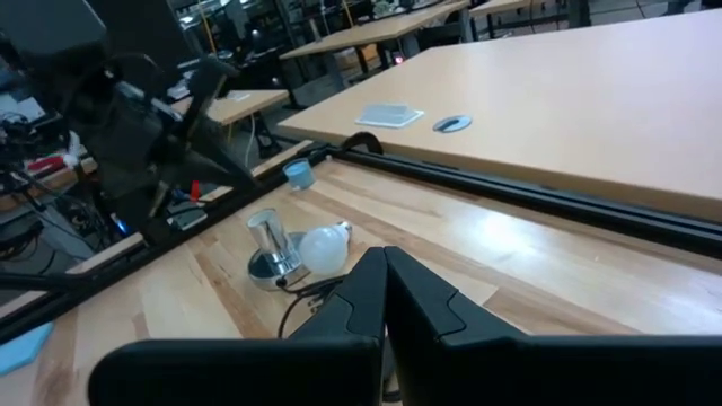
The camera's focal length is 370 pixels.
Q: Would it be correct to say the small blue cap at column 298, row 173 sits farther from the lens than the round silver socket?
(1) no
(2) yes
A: 2
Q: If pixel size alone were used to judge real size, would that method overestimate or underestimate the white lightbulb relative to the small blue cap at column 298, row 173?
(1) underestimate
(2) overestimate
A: 2
